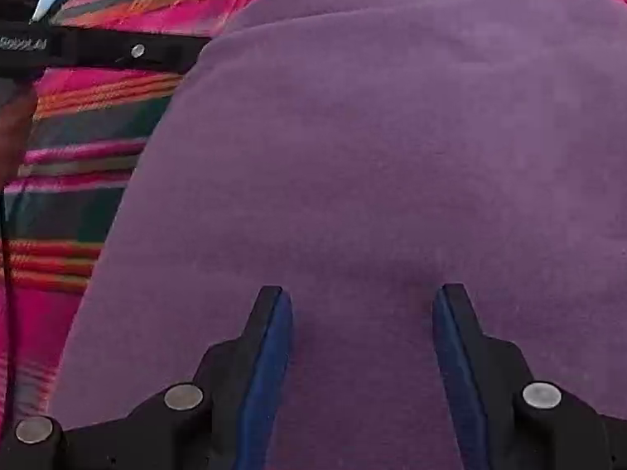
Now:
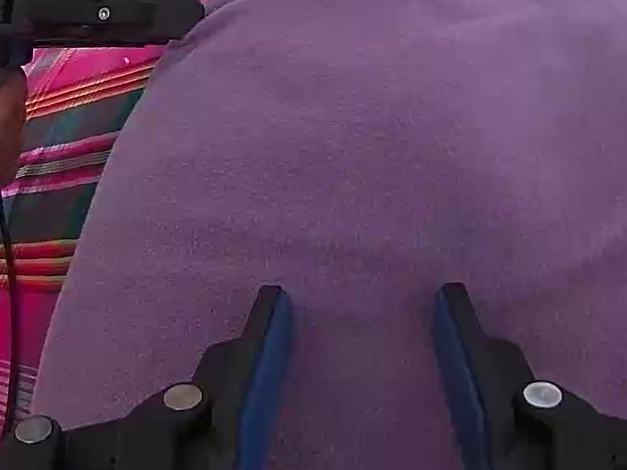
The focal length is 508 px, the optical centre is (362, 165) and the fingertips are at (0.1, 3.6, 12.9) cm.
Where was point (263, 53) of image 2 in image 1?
[281, 77]
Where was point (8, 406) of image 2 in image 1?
[7, 398]
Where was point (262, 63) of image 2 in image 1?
[279, 86]
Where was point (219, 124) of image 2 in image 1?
[235, 142]
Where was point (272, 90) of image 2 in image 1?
[287, 112]
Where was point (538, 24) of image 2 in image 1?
[548, 65]
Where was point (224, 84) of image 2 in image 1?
[240, 105]
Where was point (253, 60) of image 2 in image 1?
[270, 84]
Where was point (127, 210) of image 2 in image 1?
[144, 224]
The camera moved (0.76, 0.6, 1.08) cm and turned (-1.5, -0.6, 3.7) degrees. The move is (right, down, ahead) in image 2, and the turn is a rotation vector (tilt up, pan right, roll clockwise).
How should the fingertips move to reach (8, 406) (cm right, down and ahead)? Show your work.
Same point in image 1: (7, 398)
Lens distortion: too large to triangulate
Depth by eye ~ 17.1 cm
Right of the camera ~ -16.2 cm
Down from the camera ~ 11.1 cm
From the fingertips = (right, down, depth) - fingertips = (-16.2, 11.1, 17.1) - (0.1, 3.6, 12.9) = (-16.3, 7.5, 4.2) cm
Between the fingers? no
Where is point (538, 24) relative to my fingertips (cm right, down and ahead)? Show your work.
Same point in image 1: (548, 65)
Lens distortion: too large to triangulate
Depth by eye ~ 16.2 cm
Right of the camera ~ 6.0 cm
Down from the camera ~ -4.8 cm
From the fingertips = (right, down, depth) - fingertips = (6.0, -4.8, 16.2) - (0.1, 3.6, 12.9) = (5.9, -8.4, 3.3) cm
Between the fingers? no
